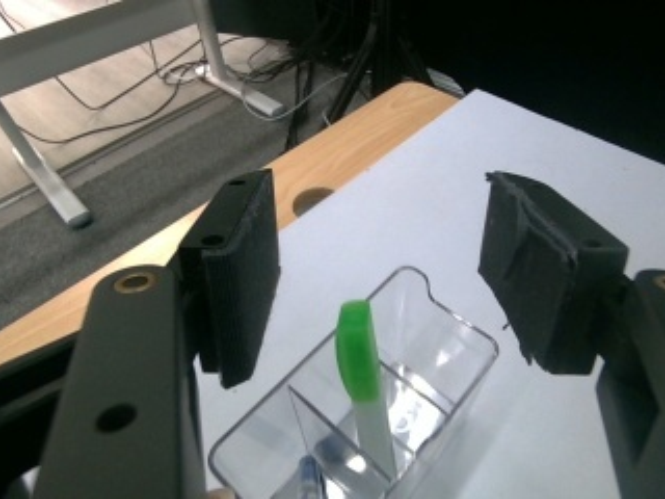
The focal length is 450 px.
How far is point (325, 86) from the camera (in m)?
1.78
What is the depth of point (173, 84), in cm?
181.9
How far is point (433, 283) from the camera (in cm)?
34.7
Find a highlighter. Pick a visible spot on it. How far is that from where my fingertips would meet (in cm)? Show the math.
Where the fingertips would meet: at (371, 229), depth ≈ 10.8 cm
Highlighter: at (356, 335), depth ≈ 18.7 cm
Ahead = object depth − fingertip depth = 18.7 − 10.8 = 7.9 cm
Right of the fingertips ≈ -0.3 cm
Down from the fingertips ≈ 4.0 cm
Total distance = √(ahead² + right² + down²) = √(7.9² + (-0.3)² + 4.0²) = 8.9 cm
